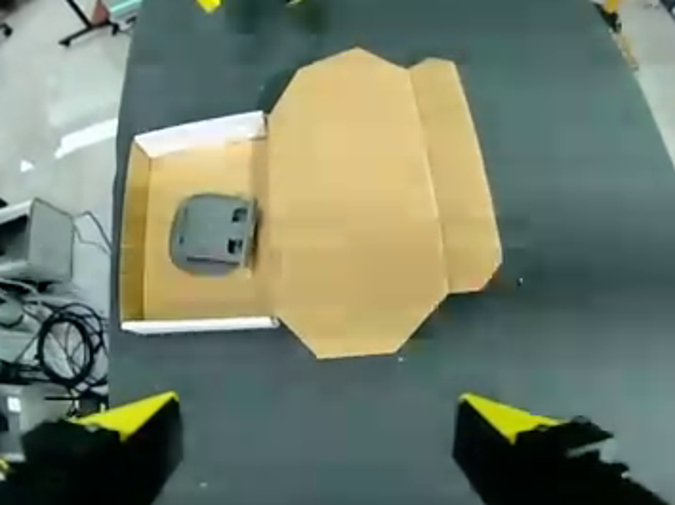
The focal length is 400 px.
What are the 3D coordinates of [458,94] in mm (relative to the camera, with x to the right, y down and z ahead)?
(102, -131, 304)

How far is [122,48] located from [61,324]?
122.9 cm

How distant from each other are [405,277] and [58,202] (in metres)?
1.480

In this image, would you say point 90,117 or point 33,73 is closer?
point 90,117

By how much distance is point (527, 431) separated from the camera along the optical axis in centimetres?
7.5

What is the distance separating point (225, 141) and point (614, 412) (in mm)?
498

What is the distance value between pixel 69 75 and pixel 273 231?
180.9 centimetres

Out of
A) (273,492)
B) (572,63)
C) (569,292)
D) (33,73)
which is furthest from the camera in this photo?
(33,73)

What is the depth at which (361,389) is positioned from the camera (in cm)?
33.9

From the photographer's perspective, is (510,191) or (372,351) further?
(510,191)

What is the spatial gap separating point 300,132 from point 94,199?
1225mm

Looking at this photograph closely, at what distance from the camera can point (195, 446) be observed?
33.1 centimetres

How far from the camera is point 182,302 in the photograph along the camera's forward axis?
1.190ft

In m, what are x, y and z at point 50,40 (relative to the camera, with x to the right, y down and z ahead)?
(-1.541, -1.159, 1.528)

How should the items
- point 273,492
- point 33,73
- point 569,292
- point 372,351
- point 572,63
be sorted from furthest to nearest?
point 33,73 → point 572,63 → point 569,292 → point 273,492 → point 372,351

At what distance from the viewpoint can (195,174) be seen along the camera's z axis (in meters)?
0.396

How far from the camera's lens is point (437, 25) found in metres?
0.438

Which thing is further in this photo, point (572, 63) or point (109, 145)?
point (109, 145)

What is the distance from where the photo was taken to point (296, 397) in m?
0.340

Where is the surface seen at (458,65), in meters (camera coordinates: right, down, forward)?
(0.146, -0.219, 0.421)

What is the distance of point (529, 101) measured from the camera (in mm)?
405

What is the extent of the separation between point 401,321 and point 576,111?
0.350 meters

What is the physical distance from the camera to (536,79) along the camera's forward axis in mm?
413
